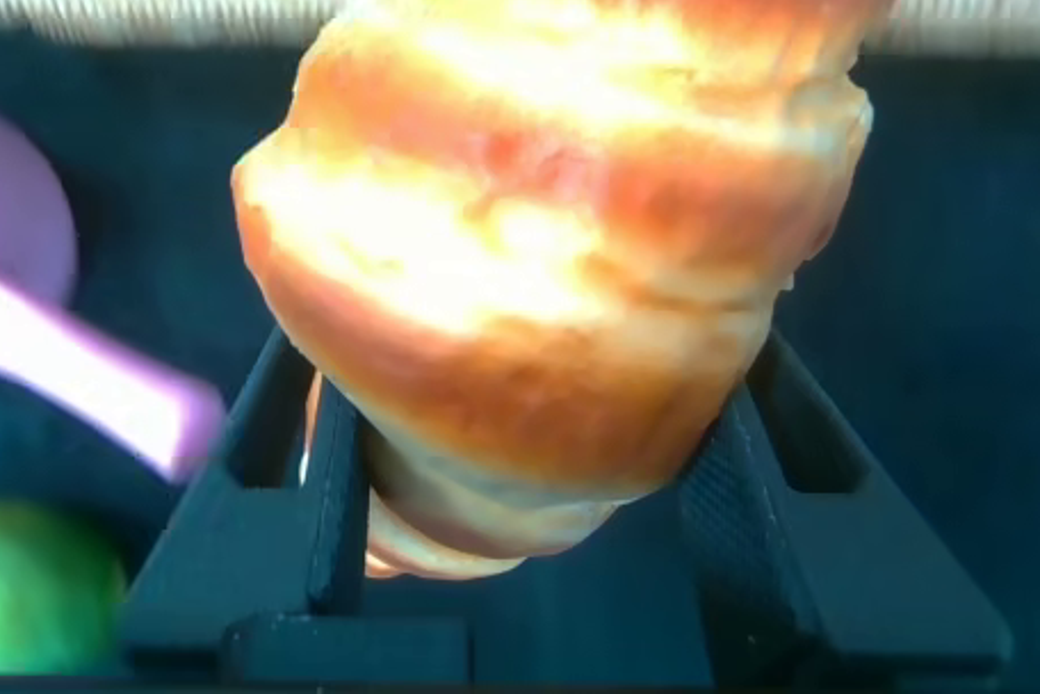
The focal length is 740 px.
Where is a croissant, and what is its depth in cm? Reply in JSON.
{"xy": [541, 190], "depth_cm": 6.8}
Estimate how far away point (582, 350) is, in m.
0.069
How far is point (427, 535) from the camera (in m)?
0.097
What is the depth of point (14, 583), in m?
0.225
